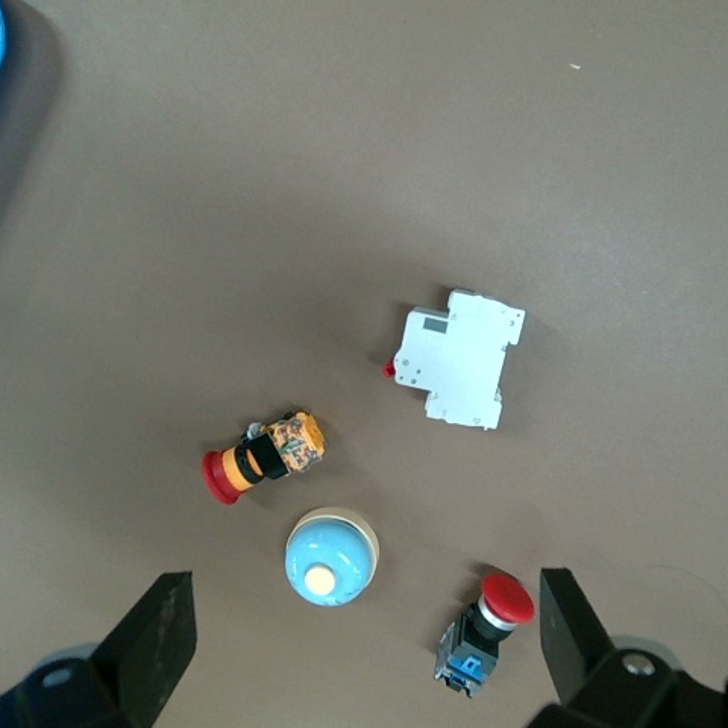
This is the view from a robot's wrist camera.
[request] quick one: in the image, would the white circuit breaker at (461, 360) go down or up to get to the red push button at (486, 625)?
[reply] down
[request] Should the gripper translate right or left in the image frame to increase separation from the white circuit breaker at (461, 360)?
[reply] left
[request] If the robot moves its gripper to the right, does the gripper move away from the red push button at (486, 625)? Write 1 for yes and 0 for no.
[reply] 0
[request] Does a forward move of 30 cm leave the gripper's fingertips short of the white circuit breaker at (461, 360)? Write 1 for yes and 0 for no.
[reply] 0
